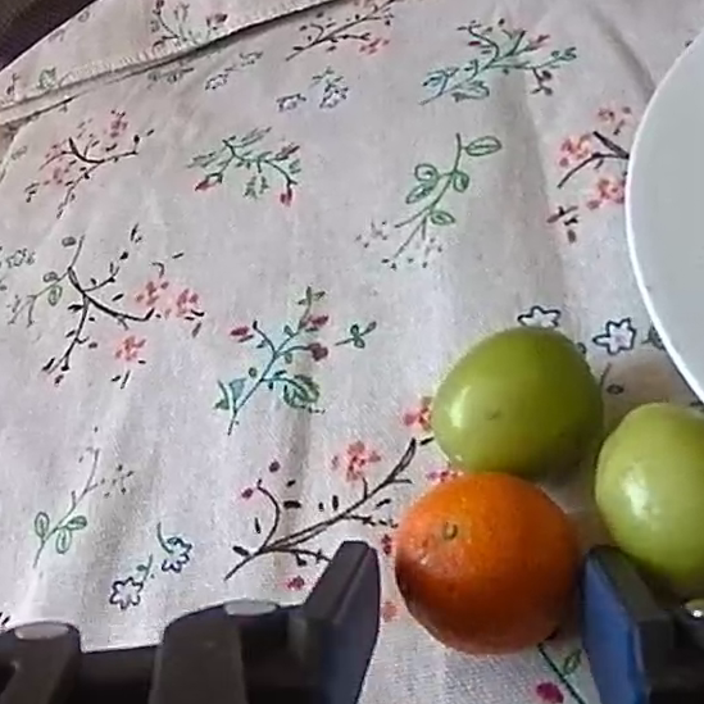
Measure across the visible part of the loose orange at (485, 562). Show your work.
True size ≈ 3.1 cm
Opposite edges: (485, 473), (485, 654)
Size in the image = 654 − 473 = 181 px
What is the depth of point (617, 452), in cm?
16.4
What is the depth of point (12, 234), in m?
0.325
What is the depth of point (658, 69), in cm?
25.3
